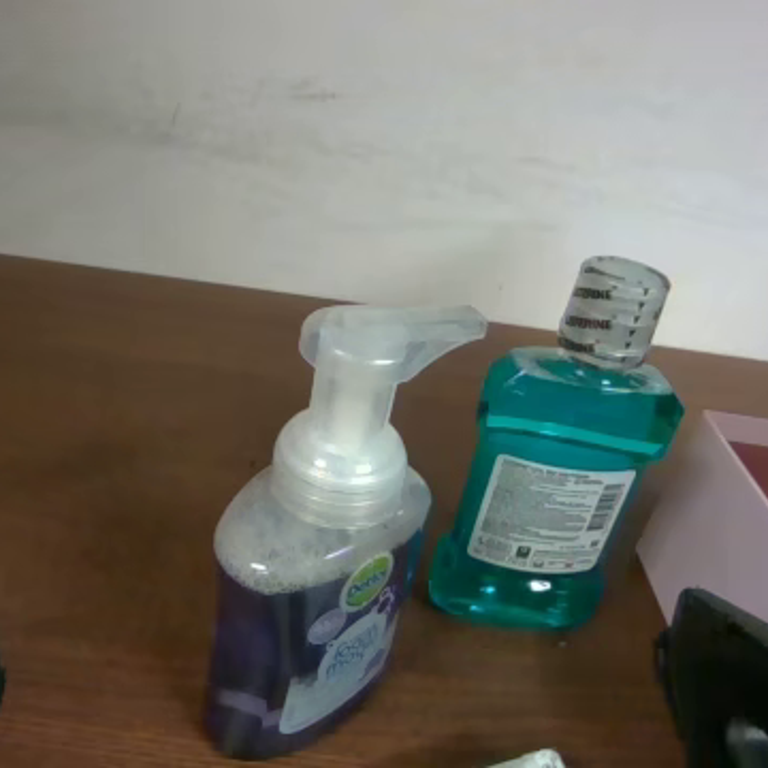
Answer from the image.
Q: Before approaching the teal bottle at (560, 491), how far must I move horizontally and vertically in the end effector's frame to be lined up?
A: 8.9 centimeters right, 8.7 centimeters down.
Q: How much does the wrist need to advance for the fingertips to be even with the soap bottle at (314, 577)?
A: Approx. 8.8 centimeters.
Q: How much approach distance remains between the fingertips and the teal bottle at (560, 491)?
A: Approx. 15.9 centimeters.
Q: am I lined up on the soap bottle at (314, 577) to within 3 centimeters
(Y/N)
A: N.
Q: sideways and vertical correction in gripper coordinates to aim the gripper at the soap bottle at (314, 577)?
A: 0.6 centimeters left, 6.8 centimeters down.
